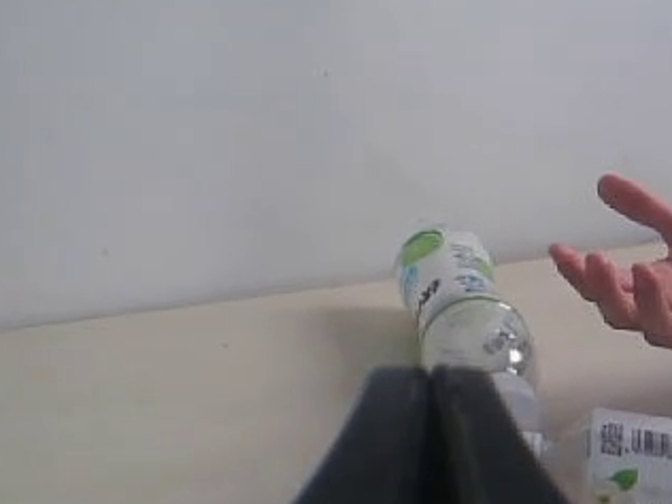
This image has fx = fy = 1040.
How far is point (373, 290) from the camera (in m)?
0.794
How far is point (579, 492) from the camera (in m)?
0.500
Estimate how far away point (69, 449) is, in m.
0.556
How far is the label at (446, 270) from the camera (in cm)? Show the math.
Physical size ≈ 6.5 cm
Opposite edges: (400, 291), (486, 253)
Apparent size = sqrt((486 - 400)^2 + (291 - 253)^2) = 94 px
Depth = focal length * physical size / apparent size = 1040 * 6.5 / 94 = 71.9 cm
